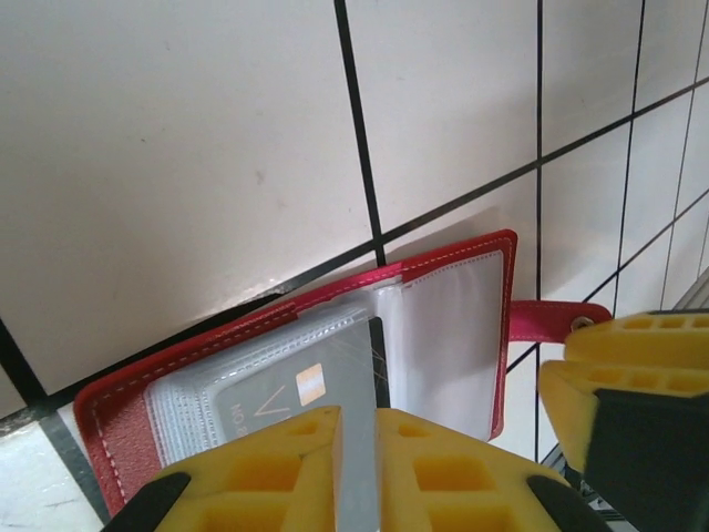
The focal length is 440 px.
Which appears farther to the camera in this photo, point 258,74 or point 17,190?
point 258,74

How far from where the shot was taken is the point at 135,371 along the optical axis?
9.9 centimetres

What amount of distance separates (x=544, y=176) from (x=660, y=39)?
0.13 meters

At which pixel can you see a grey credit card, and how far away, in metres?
(338, 367), 0.130 metres

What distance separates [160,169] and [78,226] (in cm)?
2.1

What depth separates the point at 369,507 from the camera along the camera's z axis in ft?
0.51

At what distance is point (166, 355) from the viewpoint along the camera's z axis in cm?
10.3

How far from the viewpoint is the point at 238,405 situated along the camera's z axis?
0.364 feet

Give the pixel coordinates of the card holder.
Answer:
(117, 438)

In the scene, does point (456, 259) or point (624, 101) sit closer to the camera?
point (456, 259)

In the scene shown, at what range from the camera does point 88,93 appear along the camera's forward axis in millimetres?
86

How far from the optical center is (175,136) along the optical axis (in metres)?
0.10

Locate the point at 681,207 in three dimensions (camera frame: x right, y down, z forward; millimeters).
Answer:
(265, -49, 349)

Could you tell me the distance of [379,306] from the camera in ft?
0.46

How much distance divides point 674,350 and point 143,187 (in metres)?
0.19

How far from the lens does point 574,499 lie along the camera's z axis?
57 millimetres

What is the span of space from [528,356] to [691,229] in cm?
25.9

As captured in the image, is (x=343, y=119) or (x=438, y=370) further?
(x=438, y=370)

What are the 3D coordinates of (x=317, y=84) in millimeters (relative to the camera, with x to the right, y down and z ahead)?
(-9, -50, 118)
